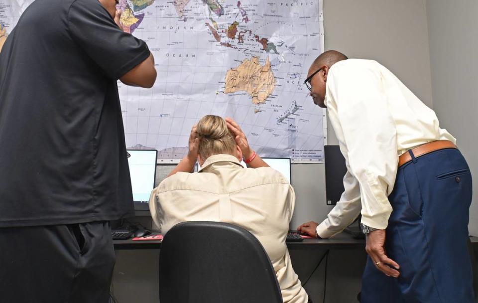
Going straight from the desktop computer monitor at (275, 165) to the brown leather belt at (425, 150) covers 1.29 m.
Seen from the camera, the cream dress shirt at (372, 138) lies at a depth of 2.08 m.
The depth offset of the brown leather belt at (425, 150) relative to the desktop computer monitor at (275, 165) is -1.18 m.
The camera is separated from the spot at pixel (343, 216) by 2.63 m.
